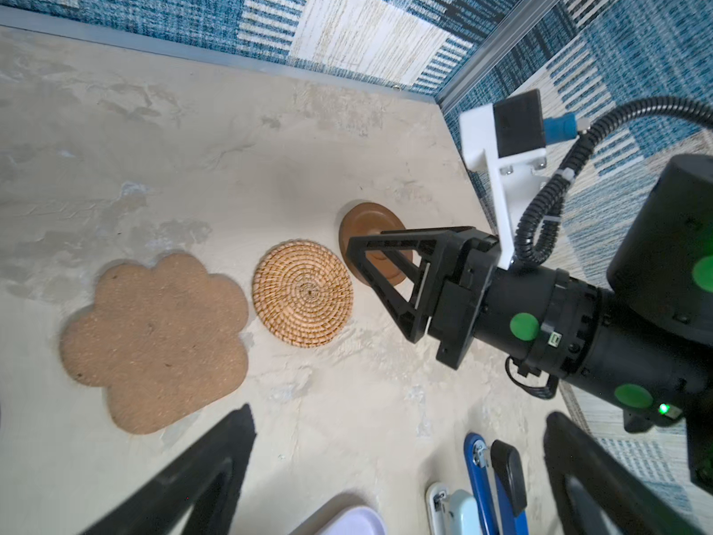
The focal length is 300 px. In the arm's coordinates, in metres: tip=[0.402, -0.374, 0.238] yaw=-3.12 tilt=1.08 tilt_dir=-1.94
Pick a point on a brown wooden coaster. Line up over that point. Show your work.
Brown wooden coaster: at (156, 345)
Going straight down, the gripper lands at: (242, 430)
Offset right in the picture ≈ -0.075 m
Offset up in the picture ≈ 0.055 m
Picture right, in the arm's axes = (cos(yaw), sin(yaw)) = (cos(-3.12), sin(-3.12)) = (-1.000, -0.022)
Picture up, in the arm's axes = (-sin(yaw), cos(yaw)) = (0.022, -1.000)
Move = offset right × picture right + offset up × picture up = -0.075 × (-1.000, -0.022) + 0.055 × (0.022, -1.000) = (0.076, -0.053) m
New position = tip + move = (0.402, -0.374) + (0.076, -0.053) = (0.478, -0.427) m
Length of the move = √(0.076² + (-0.053)²) = 0.093 m
Lined up before the move (within 0.02 m)? 0.093 ≥ 0.02, so no
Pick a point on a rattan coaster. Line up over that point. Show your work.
Rattan coaster: at (302, 282)
Going straight down, the gripper lands at: (242, 430)
Offset right in the picture ≈ 0.030 m
Offset up in the picture ≈ 0.129 m
Picture right, in the arm's axes = (cos(yaw), sin(yaw)) = (cos(-3.12), sin(-3.12)) = (-1.000, -0.022)
Picture up, in the arm's axes = (-sin(yaw), cos(yaw)) = (0.022, -1.000)
Move = offset right × picture right + offset up × picture up = 0.030 × (-1.000, -0.022) + 0.129 × (0.022, -1.000) = (-0.027, -0.130) m
New position = tip + move = (0.402, -0.374) + (-0.027, -0.130) = (0.375, -0.504) m
Length of the move = √((-0.027)² + (-0.130)²) = 0.133 m
Lined up before the move (within 0.02 m)? 0.133 ≥ 0.02, so no
